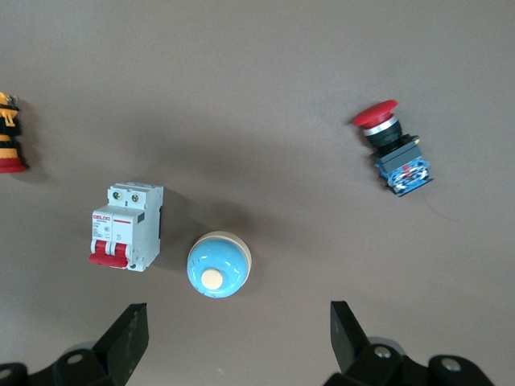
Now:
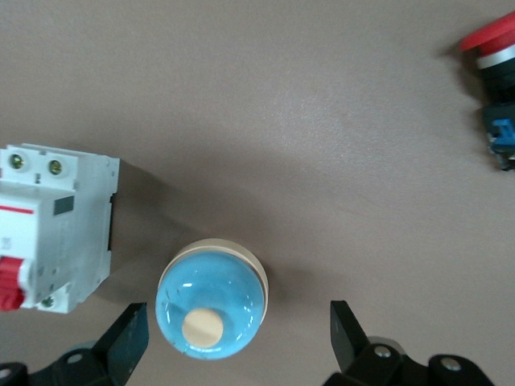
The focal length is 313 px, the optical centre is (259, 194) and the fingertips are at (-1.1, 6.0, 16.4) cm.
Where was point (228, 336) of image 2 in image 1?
[226, 284]
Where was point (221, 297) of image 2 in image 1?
[222, 264]
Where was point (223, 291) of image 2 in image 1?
[223, 261]
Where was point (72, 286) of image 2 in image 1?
[144, 258]
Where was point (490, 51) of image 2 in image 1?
[369, 127]
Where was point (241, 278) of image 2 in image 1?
[234, 254]
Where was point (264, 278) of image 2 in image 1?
[248, 254]
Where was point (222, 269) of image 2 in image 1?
[223, 249]
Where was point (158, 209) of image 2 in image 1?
[186, 214]
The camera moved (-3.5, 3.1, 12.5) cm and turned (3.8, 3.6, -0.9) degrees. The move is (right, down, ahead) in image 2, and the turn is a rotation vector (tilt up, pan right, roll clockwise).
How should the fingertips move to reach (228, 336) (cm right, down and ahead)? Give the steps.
Same point in image 1: (226, 284)
Lens distortion: small
With the camera's turn undone = (226, 284) rotated by (-3.8, -3.6, 0.9) degrees = (203, 307)
Disparity in y = 307 - 336 = -29 px
Pixels from centre = 307 - 194 = 113 px
Depth = (focal length * move down - pixels from centre * move ahead) / disparity = (313 * 3.1 - 113 * 12.5) / (-29) = (970.3 - 1412.5) / (-29) = -442.2 / (-29) = 15.2 cm
Right of the camera = (x - centre x) * depth / focal length = (228 - 259) * 15.2 / 313 = -1.5 cm
Down from the camera = (y - centre y) * depth / focal length = (336 - 194) * 15.2 / 313 = 6.9 cm
Offset = (right, down, depth) - fingertips = (-1.5, 6.9, 15.2) - (-1.1, 6.0, 16.4) = (-0.4, 0.9, -1.2) cm
Would the fingertips close on that exact spot? yes
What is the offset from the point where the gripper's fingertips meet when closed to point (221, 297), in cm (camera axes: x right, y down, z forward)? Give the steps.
Same point in image 1: (222, 264)
Lens distortion: small, but the shift is too small to rely on once the turn is undone
Depth ~ 15.4 cm
Right of the camera = (x - centre x) * depth / focal length = (221 - 259) * 15.4 / 313 = -1.9 cm
Down from the camera = (y - centre y) * depth / focal length = (297 - 194) * 15.4 / 313 = 5.1 cm
Offset = (right, down, depth) - fingertips = (-1.9, 5.1, 15.4) - (-1.1, 6.0, 16.4) = (-0.8, -0.9, -1.0) cm
Would the fingertips close on that exact spot? yes
